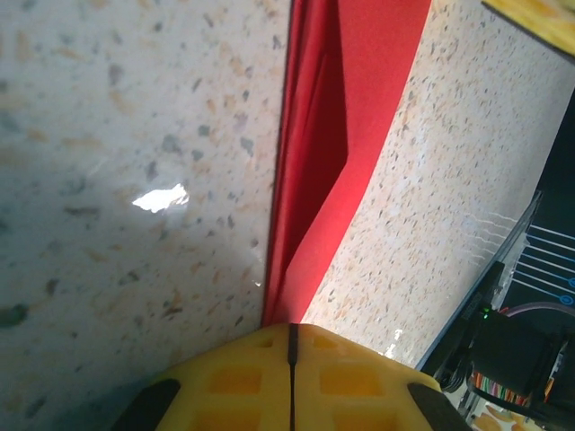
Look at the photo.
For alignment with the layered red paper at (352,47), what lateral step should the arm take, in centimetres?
Right by 1.2 cm
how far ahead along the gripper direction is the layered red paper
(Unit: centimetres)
1.2 cm
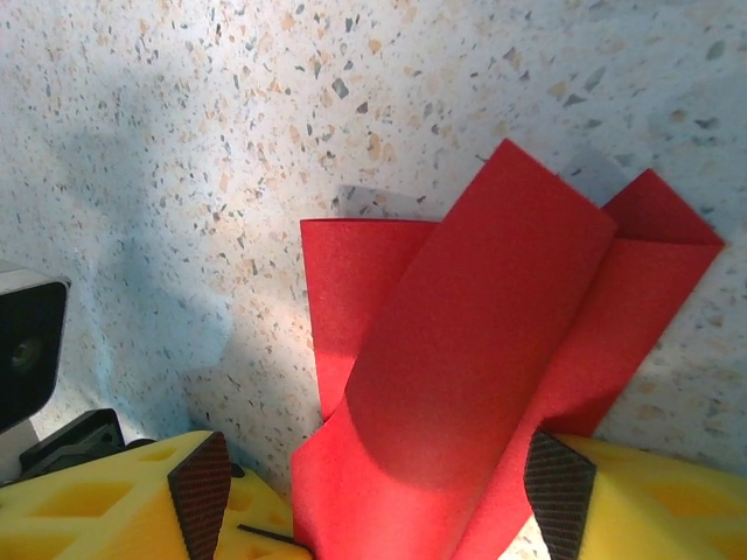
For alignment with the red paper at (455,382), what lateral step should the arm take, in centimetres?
Right by 1.4 cm
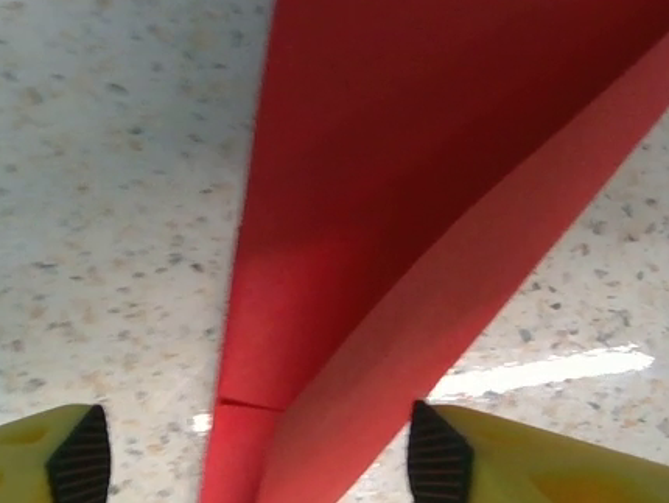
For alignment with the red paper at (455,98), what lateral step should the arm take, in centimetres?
Right by 3.6 cm
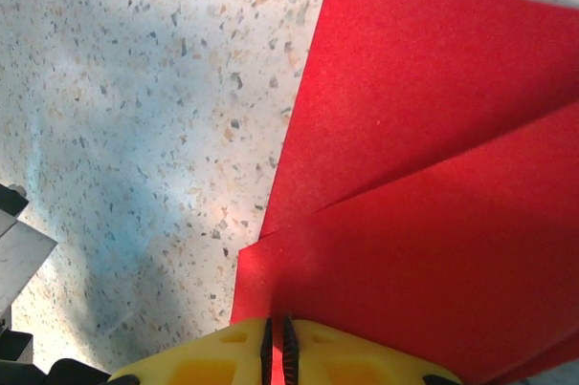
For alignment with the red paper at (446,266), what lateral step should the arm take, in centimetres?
Right by 2.8 cm
